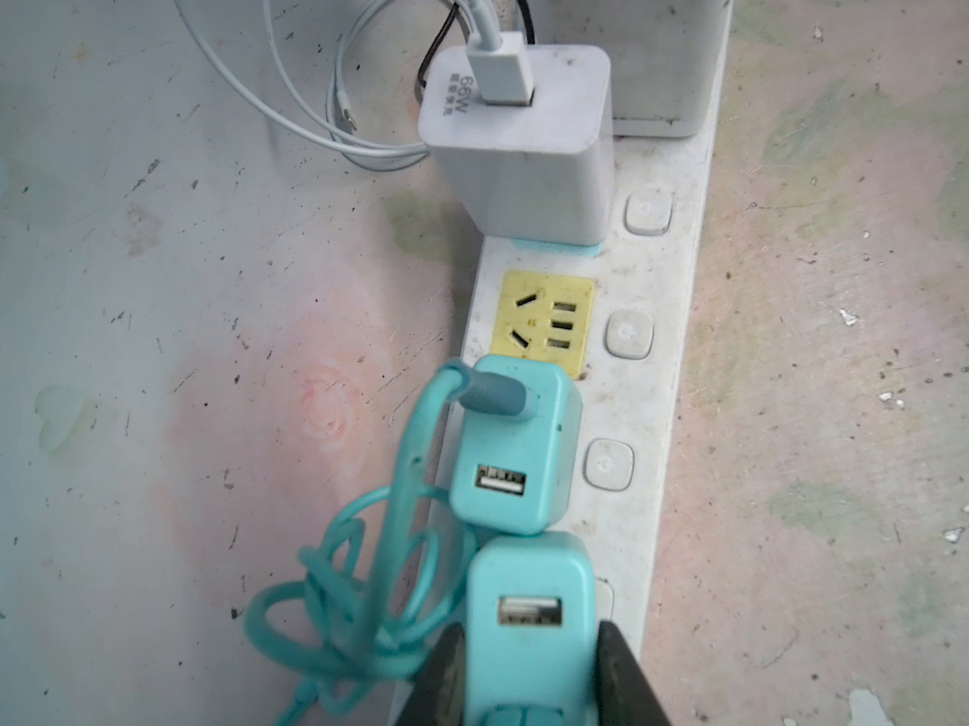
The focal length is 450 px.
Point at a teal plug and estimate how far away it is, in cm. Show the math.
Position in the image: (528, 602)
Opposite edges: (467, 638), (596, 638)
Span in pixels = 596 - 467 = 129 px
Physical span ≈ 2.2 cm
Distance from the camera = focal length × physical span / span in pixels = 450 × 2.2 / 129 = 7.7 cm
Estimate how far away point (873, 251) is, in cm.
16.5
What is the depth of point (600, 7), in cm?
11.8
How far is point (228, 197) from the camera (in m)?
0.22
